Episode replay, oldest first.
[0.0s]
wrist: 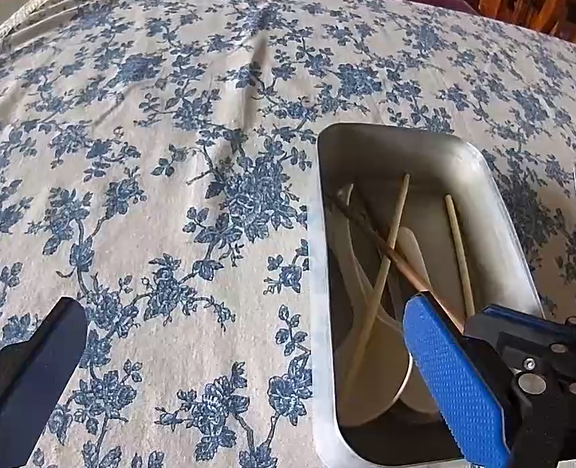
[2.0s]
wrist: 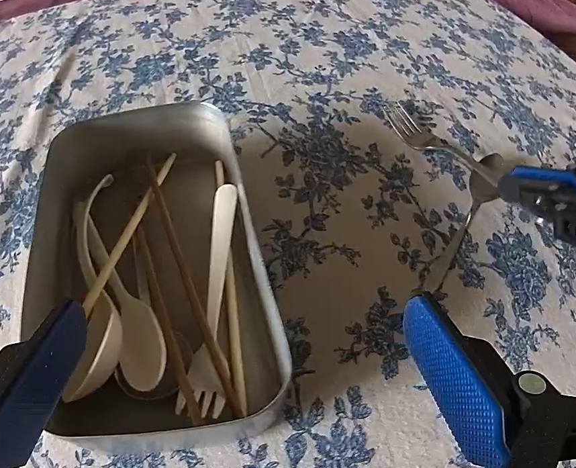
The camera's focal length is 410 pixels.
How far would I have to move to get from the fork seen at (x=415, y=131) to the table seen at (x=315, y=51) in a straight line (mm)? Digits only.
157
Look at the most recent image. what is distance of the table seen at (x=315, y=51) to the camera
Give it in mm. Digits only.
418
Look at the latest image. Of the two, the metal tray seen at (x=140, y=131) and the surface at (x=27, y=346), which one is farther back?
metal tray seen at (x=140, y=131)
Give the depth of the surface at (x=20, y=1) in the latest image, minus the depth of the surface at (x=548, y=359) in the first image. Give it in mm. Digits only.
692
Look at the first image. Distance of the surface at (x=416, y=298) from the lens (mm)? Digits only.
114
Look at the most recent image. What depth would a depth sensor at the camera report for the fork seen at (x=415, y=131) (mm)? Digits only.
342
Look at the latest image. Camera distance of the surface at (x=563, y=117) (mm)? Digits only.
377
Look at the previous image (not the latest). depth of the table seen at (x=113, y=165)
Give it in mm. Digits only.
293
